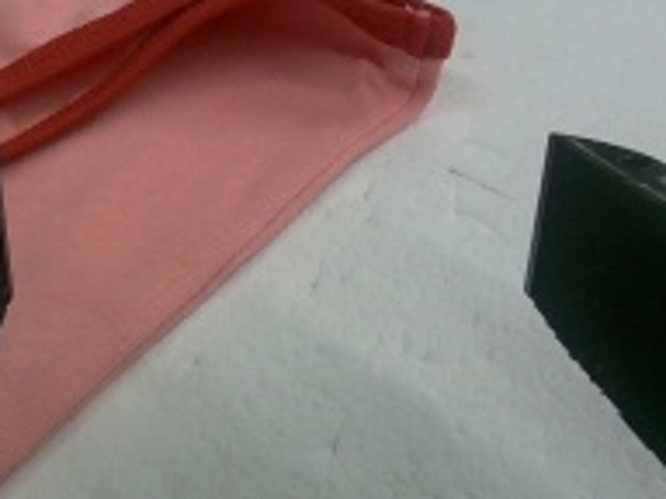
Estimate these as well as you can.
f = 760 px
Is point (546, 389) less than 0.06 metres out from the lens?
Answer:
no
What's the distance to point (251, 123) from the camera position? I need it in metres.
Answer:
around 0.179 metres
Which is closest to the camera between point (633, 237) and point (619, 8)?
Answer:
point (633, 237)
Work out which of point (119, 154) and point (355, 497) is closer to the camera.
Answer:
point (355, 497)
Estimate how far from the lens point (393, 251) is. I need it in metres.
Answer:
around 0.158 metres
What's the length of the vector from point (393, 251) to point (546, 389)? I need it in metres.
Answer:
around 0.038 metres
